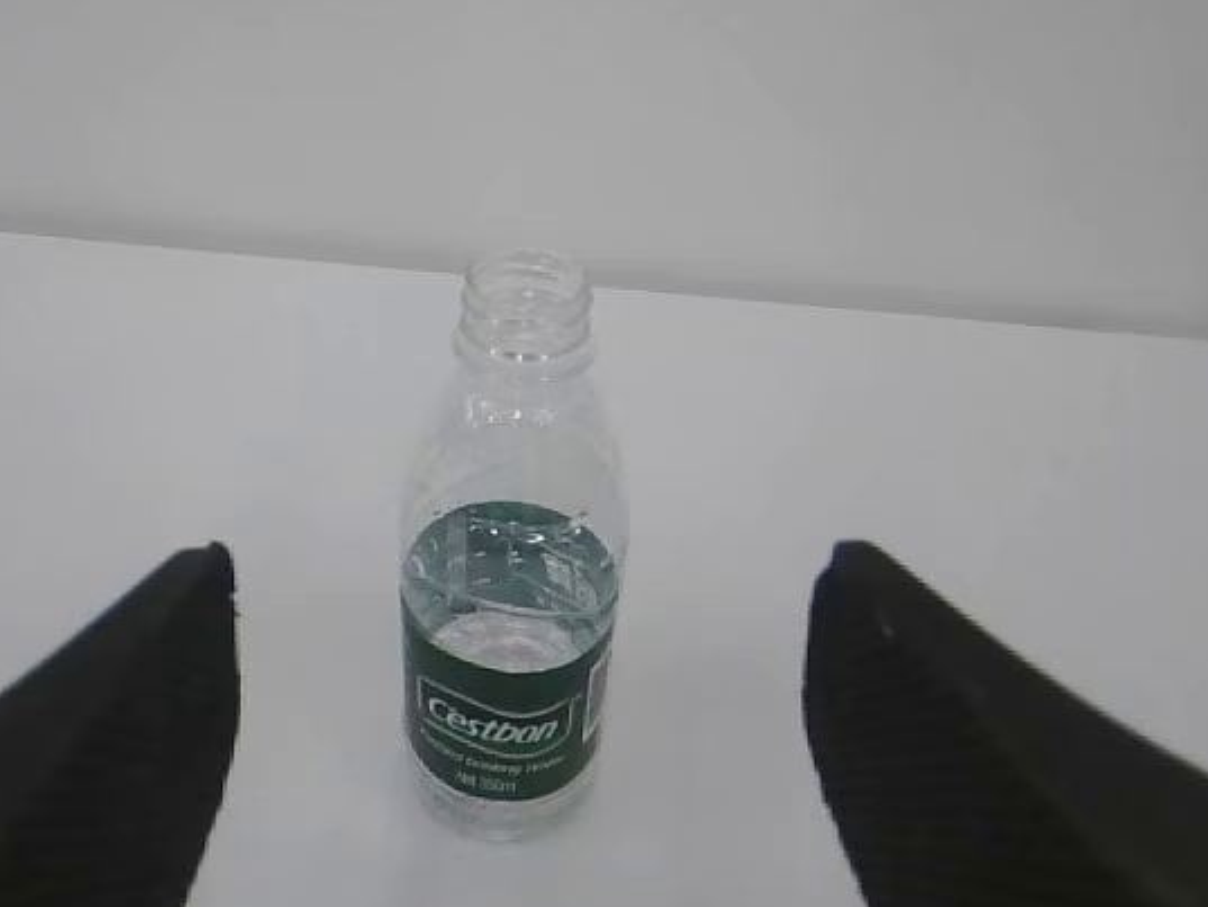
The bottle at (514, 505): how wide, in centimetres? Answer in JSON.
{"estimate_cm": 5.5}
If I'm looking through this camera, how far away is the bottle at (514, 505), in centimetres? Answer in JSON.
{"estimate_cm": 25.8}
